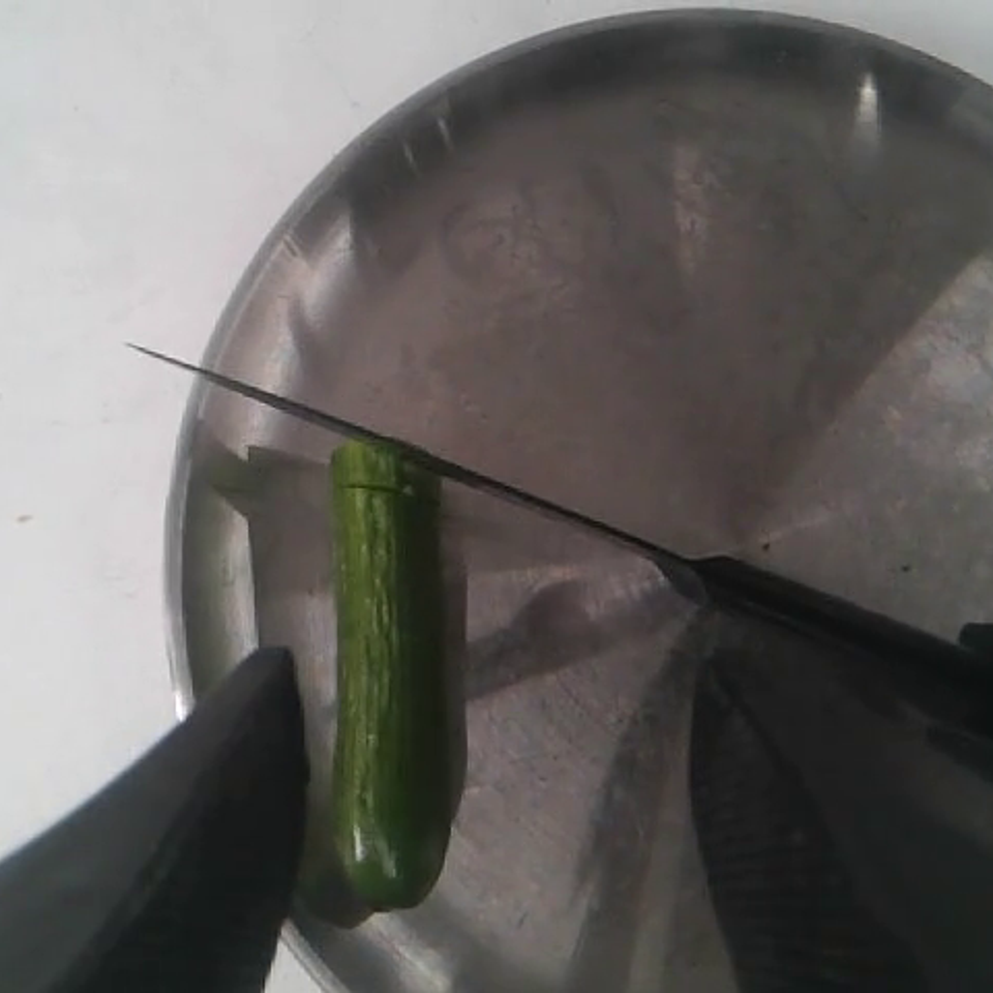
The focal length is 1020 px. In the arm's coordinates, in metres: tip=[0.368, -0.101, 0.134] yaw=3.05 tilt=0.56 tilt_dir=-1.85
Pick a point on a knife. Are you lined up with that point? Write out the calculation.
Knife: pixel (512, 495)
Going straight down, the gripper lands at: (433, 685)
Error right in the image: about 0.018 m
Error up in the image: about 0.045 m
Image right, in the arm's axes = (cos(yaw), sin(yaw)) = (cos(3.05), sin(3.05)) = (-0.996, 0.091)
Image up, in the arm's axes = (-sin(yaw), cos(yaw)) = (-0.091, -0.996)
Move = error right * image right + error up * image up = 0.018 * (-0.996, 0.091) + 0.045 * (-0.091, -0.996) = (-0.022, -0.043) m
Goal = tip + move = (0.368, -0.101) + (-0.022, -0.043) = (0.346, -0.144) m
Length of the move = sqrt((-0.022)^2 + (-0.043)^2) = 0.048 m
Lined up (within 0.02 m)? 0.048 >= 0.02, so no
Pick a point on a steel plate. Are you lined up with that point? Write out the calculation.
Steel plate: pixel (760, 290)
Going straight down, the gripper lands at: (433, 685)
Error right in the image: about 0.082 m
Error up in the image: about 0.100 m
Image right, in the arm's axes = (cos(yaw), sin(yaw)) = (cos(3.05), sin(3.05)) = (-0.996, 0.091)
Image up, in the arm's axes = (-sin(yaw), cos(yaw)) = (-0.091, -0.996)
Move = error right * image right + error up * image up = 0.082 * (-0.996, 0.091) + 0.100 * (-0.091, -0.996) = (-0.091, -0.092) m
Goal = tip + move = (0.368, -0.101) + (-0.091, -0.092) = (0.277, -0.193) m
Length of the move = sqrt((-0.091)^2 + (-0.092)^2) = 0.129 m
Lined up (within 0.02 m)? 0.129 >= 0.02, so no
